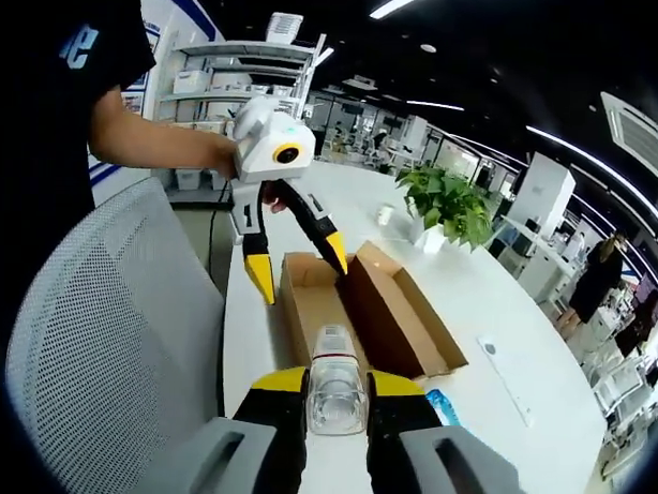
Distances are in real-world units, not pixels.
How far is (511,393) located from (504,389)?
1.17 inches

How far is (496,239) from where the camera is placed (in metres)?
3.206

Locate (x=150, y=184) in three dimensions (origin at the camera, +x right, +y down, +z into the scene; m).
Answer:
(-0.235, -0.087, 0.223)

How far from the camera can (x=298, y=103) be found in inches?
72.16

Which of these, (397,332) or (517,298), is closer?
(397,332)

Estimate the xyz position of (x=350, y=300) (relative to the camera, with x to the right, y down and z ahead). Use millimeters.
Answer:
(46, 113, 468)

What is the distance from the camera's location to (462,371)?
369mm

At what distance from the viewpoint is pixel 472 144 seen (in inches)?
180.37

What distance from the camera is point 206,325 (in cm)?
32.4

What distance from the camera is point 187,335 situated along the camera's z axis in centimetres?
26.2

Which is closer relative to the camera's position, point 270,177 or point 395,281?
point 270,177

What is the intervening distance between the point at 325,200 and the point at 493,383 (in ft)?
2.916

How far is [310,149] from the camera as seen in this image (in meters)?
0.211

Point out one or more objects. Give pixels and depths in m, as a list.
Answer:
- box (363, 310): 0.424 m
- potted plant (443, 203): 0.660 m
- bottle (335, 353): 0.121 m

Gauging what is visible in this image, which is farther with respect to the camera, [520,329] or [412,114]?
[412,114]

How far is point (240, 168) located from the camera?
201mm

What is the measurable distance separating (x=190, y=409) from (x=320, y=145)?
2970 millimetres

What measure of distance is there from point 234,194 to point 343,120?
6.049m
